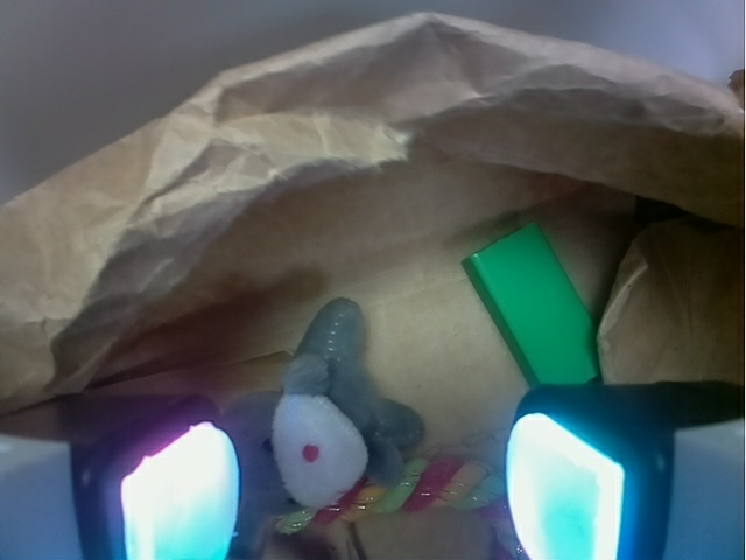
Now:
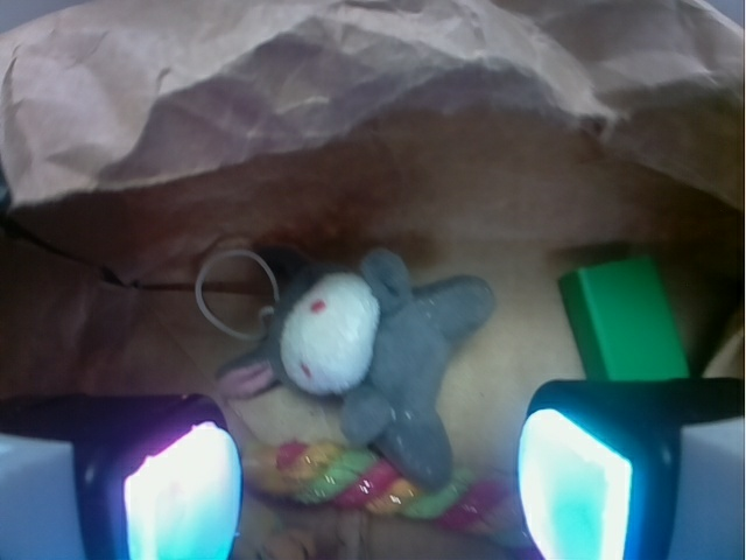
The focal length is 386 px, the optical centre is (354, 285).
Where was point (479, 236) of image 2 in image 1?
[377, 246]
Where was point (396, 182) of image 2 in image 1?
[281, 230]
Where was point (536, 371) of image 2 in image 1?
[461, 350]
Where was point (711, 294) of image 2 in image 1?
[606, 233]
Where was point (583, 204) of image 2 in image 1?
[461, 193]
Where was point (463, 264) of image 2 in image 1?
[371, 274]
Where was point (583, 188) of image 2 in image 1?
[455, 181]
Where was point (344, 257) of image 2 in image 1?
[261, 303]
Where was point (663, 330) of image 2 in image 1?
[561, 288]
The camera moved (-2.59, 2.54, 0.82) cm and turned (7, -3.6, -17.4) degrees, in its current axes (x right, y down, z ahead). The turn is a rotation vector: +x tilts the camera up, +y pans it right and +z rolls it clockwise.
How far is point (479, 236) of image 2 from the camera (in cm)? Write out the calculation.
In image 1: (377, 246)
Lens distortion: small
Without the rotation = (377, 246) rotated by (-7, 3.6, 17.4) degrees = (405, 305)
Parallax in x = 405 - 479 = -74 px
Pixels from centre = 405 - 354 = 51 px
Depth = (focal length * move right - pixels from centre * move ahead) / parallax = (386 * (-2.59) - 51 * 0.82) / (-74) = (-999.74 - 41.82) / (-74) = -1041.56 / (-74) = 14.1 cm
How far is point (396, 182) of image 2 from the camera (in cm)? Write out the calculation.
In image 1: (281, 230)
Lens distortion: small
Without the rotation = (281, 230) rotated by (-7, 3.6, 17.4) degrees = (319, 262)
Parallax in y = 262 - 182 = 80 px
Pixels from centre = 262 - 285 = -23 px
Depth = (focal length * move down - pixels from centre * move ahead) / parallax = (386 * 2.54 - (-23) * 0.82) / 80 = (980.44 - (-18.86)) / 80 = 999.3 / 80 = 12.5 cm
